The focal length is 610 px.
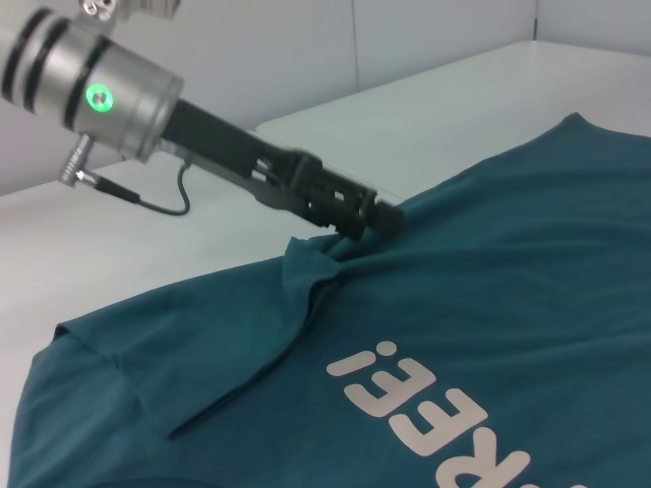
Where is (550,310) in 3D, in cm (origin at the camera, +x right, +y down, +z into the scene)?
(16.1, 4.8, 45.8)

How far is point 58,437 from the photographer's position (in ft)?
1.301

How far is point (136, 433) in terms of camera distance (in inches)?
15.40

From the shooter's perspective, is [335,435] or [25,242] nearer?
[335,435]

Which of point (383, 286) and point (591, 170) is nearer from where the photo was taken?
point (383, 286)

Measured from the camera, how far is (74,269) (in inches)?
24.60

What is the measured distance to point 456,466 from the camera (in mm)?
342

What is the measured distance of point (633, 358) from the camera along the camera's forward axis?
403 mm

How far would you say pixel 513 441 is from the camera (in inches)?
13.88

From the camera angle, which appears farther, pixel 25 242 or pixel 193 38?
pixel 193 38

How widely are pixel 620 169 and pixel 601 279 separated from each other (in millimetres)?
223

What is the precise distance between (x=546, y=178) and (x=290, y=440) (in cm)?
42.9

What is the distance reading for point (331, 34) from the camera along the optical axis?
103.7 cm

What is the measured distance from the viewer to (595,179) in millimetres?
645

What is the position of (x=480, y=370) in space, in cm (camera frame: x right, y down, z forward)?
(9.8, 8.2, 40.7)

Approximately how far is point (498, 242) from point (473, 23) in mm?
768

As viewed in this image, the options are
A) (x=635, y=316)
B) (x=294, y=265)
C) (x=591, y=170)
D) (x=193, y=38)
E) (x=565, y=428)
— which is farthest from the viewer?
(x=193, y=38)

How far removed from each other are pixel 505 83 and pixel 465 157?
0.325 m

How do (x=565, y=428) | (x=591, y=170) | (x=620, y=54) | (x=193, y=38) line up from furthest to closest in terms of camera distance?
(x=620, y=54), (x=193, y=38), (x=591, y=170), (x=565, y=428)

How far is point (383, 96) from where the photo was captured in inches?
41.47

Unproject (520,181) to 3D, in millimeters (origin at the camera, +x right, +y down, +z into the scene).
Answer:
(202, -69, 663)

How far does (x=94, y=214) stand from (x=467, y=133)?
19.38 inches

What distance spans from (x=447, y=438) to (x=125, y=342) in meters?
0.255
